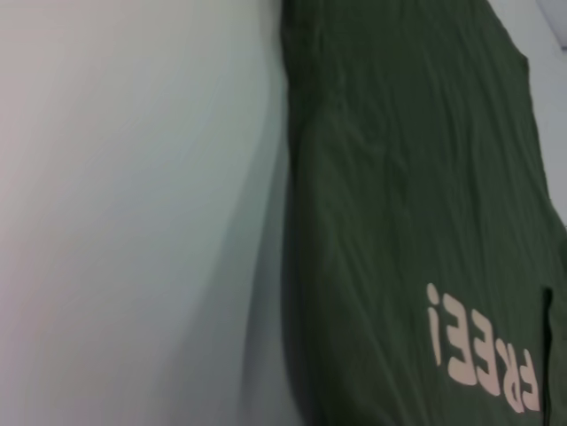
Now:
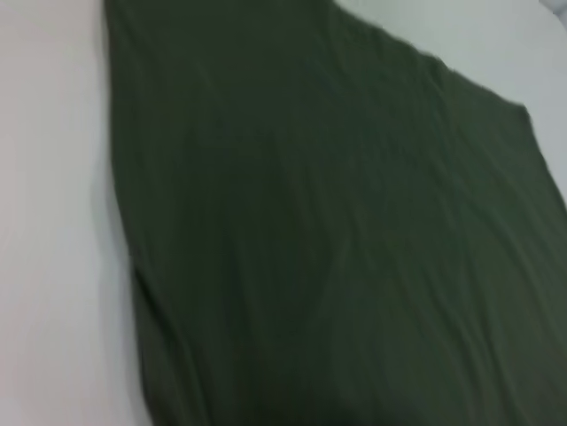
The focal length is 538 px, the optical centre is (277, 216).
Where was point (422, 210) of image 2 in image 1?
[458, 117]
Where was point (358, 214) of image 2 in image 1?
[418, 90]
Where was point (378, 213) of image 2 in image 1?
[431, 99]
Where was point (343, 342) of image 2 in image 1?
[400, 168]
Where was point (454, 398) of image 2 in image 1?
[464, 254]
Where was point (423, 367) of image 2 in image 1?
[447, 221]
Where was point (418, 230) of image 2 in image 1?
[455, 129]
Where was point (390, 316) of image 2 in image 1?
[431, 173]
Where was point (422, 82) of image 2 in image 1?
[468, 28]
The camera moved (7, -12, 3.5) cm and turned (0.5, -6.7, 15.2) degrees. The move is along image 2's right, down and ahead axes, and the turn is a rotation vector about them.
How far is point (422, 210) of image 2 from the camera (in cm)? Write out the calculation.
Same point in image 1: (458, 117)
Lens distortion: small
Without the rotation = (458, 117) rotated by (-0.5, 6.7, -15.2) degrees = (496, 63)
Disparity in y = 63 - 210 = -147 px
Pixels from centre = 63 - 216 = -153 px
Depth = (focal length × move down - pixels from centre × move ahead) / disparity = (538 × (-12) - (-153) × 3.5) / (-147) = (-6456 - (-535.5)) / (-147) = -5920.5 / (-147) = 40.3 cm
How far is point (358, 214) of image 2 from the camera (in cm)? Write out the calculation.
Same point in image 1: (418, 90)
Lens distortion: small
Without the rotation = (418, 90) rotated by (-0.5, 6.7, -15.2) degrees = (447, 49)
Disparity in y = 49 - 214 = -165 px
Pixels from centre = 49 - 216 = -167 px
Depth = (focal length × move down - pixels from centre × move ahead) / disparity = (538 × (-12) - (-167) × 3.5) / (-165) = (-6456 - (-584.5)) / (-165) = -5871.5 / (-165) = 35.6 cm
